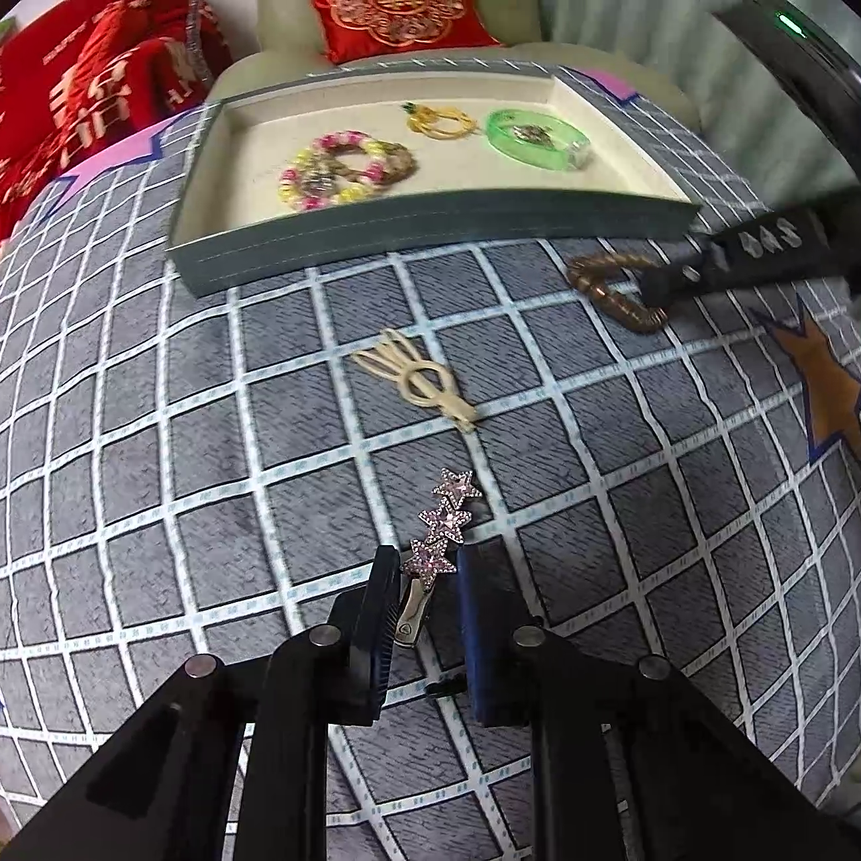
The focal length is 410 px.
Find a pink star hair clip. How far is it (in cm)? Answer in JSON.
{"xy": [444, 521], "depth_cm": 14.3}
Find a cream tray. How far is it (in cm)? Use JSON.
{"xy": [234, 234], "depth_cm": 14.1}
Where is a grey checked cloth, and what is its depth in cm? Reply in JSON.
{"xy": [168, 473], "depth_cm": 14.3}
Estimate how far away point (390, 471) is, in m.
0.150
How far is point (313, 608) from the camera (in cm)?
13.1
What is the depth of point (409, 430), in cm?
15.6
